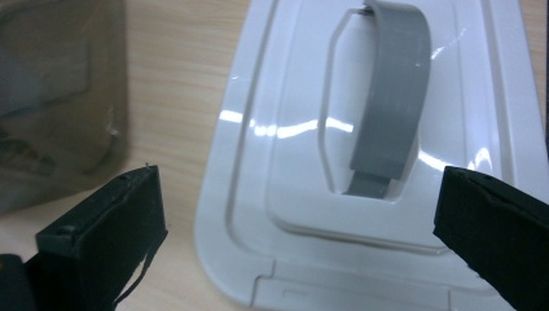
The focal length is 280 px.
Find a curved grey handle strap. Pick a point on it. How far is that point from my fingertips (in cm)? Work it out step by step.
Where the fingertips would meet: pixel (296, 177), depth ≈ 11.2 cm
Curved grey handle strap: pixel (387, 130), depth ≈ 12.9 cm
Forward = object depth - fingertip depth = 12.9 - 11.2 = 1.7 cm
Right of the fingertips ≈ 4.3 cm
Down from the fingertips ≈ -2.0 cm
Total distance = √(forward² + right² + down²) = √(1.7² + 4.3² + (-2.0)²) = 5.0 cm
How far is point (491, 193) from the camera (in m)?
0.070
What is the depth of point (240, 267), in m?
0.137
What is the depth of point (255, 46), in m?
0.188
